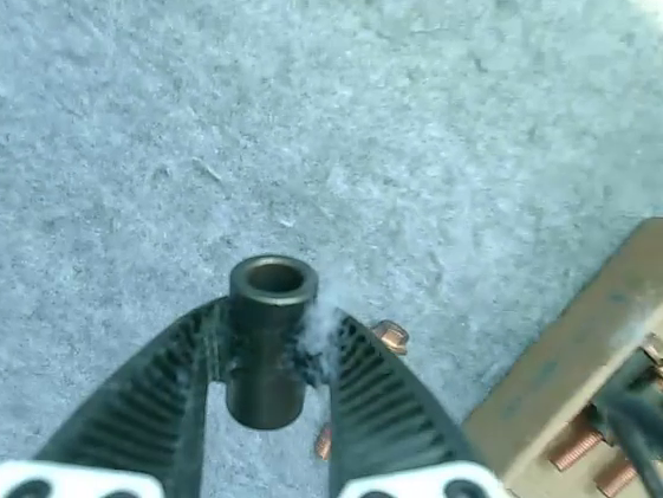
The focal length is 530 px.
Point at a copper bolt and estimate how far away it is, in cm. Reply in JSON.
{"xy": [585, 439], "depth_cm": 25.8}
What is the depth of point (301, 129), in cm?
25.4
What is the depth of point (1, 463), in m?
0.267
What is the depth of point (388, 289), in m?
0.262
